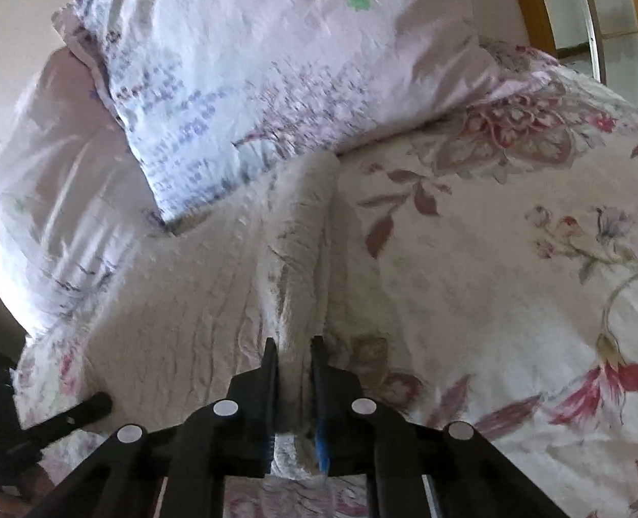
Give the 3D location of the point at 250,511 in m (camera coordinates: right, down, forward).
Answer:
(-0.034, 0.135, 0.125)

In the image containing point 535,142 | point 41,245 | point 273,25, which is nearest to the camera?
point 535,142

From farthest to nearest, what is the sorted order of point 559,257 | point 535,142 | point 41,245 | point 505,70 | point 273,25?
point 41,245
point 505,70
point 273,25
point 535,142
point 559,257

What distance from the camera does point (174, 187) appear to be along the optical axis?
315 mm

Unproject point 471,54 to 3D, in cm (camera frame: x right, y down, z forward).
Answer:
(15.2, -19.9, 23.1)

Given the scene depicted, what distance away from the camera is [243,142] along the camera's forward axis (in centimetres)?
27.6

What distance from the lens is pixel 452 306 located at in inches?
6.10

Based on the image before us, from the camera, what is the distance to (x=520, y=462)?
0.089m

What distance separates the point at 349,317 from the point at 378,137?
6.96 inches

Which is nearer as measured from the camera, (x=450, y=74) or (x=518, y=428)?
(x=518, y=428)

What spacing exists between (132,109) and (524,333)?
0.406m

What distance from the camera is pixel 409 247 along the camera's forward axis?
195 millimetres

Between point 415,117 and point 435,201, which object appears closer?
point 435,201

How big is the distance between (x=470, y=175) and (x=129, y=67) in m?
0.367

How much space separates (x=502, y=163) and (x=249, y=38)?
0.235 m

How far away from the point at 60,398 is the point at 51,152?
34.4 centimetres

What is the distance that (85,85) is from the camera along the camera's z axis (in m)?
0.275

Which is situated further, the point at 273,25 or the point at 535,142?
the point at 273,25

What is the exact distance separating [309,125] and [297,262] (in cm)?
16.0

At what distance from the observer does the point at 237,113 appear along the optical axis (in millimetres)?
261

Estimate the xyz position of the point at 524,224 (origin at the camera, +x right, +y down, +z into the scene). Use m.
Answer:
(0.127, -0.022, 0.162)

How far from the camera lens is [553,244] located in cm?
14.4

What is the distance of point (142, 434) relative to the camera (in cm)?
6.1
